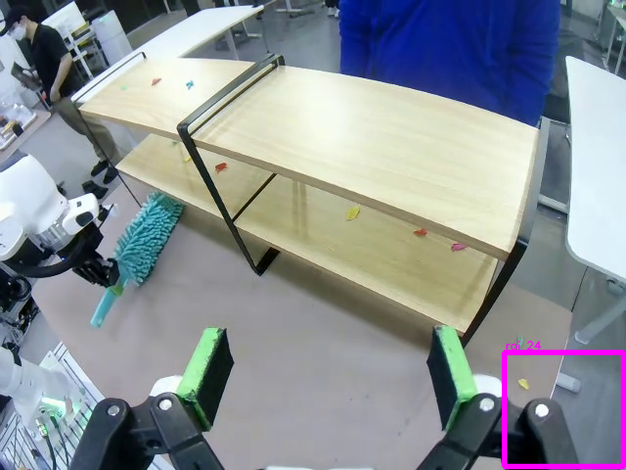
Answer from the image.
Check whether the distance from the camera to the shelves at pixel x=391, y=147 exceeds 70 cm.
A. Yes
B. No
B
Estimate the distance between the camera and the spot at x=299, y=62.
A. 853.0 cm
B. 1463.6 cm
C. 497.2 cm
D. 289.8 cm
D
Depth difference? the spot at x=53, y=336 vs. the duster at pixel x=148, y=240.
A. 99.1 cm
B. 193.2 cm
A
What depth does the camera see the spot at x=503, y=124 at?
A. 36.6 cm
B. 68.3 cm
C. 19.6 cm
A
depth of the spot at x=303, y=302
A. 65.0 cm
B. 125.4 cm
A
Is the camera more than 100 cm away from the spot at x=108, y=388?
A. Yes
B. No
B
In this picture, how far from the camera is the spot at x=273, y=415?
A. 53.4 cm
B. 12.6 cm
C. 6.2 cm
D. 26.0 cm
A
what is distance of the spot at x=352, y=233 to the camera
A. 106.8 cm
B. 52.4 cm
B
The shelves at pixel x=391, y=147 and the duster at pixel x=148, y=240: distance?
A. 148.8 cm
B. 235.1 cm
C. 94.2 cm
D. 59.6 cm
D
